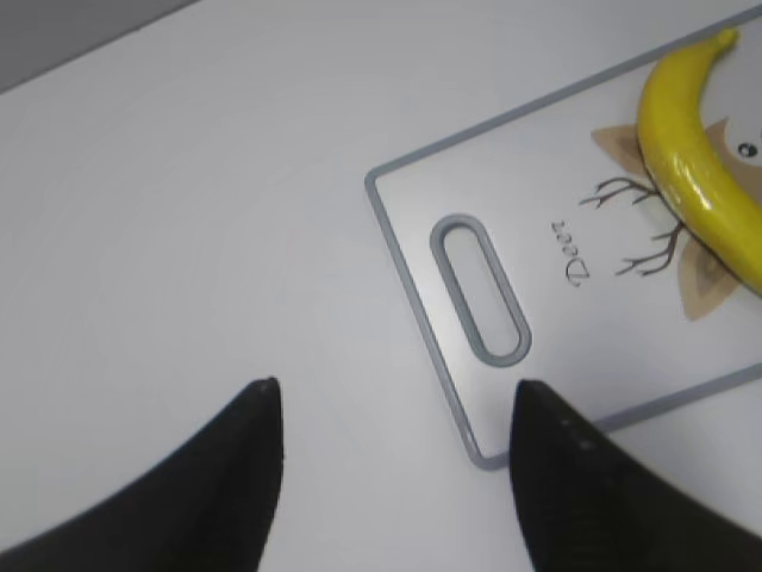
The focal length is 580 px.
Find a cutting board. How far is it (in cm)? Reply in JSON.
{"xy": [545, 262], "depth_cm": 39.3}
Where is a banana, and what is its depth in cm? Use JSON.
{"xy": [692, 178], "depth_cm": 35.5}
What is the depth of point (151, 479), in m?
0.082
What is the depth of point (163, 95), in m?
0.466
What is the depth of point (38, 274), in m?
0.453
